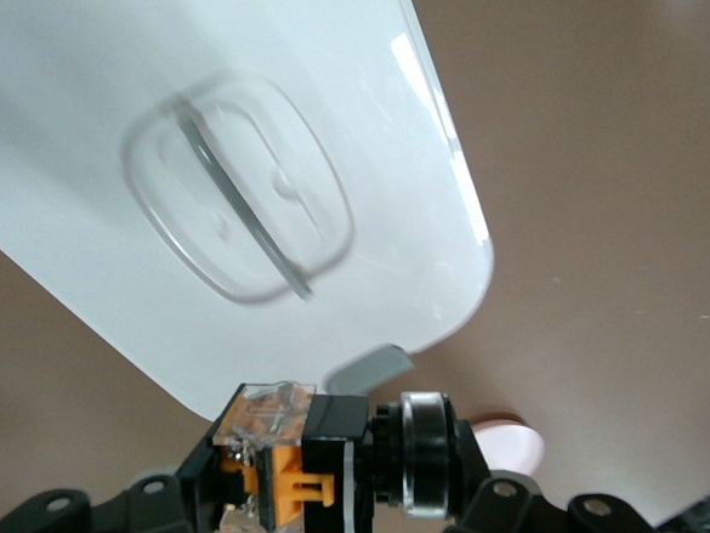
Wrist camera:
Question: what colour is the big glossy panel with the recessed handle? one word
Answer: White

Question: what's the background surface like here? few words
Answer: Plain, smooth brown surface

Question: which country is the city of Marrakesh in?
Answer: Marrakesh is in Morocco.

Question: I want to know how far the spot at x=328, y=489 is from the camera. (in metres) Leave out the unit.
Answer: 0.121

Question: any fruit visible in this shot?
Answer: No, there's no fruit in view.

